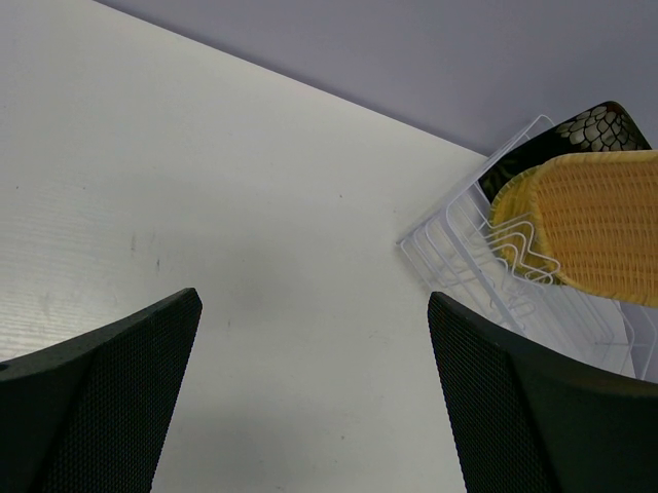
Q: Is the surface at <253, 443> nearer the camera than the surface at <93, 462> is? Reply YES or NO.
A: NO.
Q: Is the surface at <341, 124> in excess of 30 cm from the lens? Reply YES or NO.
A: YES.
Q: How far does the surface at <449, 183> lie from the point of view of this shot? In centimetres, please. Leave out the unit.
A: 59
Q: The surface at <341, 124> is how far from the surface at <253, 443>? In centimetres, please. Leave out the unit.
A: 38
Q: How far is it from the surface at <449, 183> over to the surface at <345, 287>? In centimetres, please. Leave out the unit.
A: 25
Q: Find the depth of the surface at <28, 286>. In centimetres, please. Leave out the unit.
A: 31
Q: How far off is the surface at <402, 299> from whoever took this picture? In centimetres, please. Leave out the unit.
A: 49
